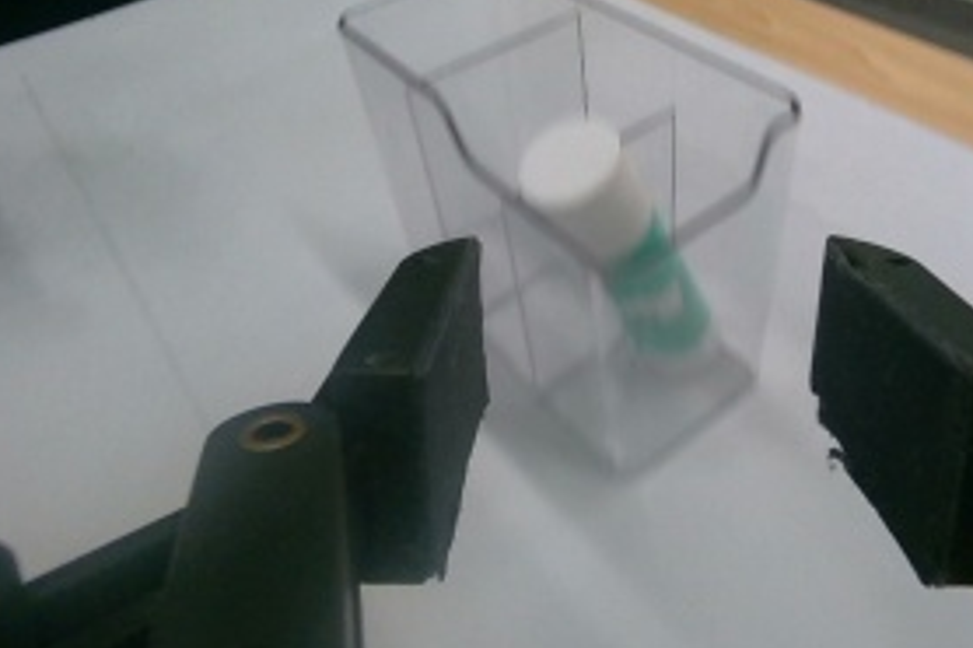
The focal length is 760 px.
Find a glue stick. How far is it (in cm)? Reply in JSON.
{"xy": [582, 187], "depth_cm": 17.5}
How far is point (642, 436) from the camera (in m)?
0.218
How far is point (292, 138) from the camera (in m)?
0.365
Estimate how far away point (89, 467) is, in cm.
23.7
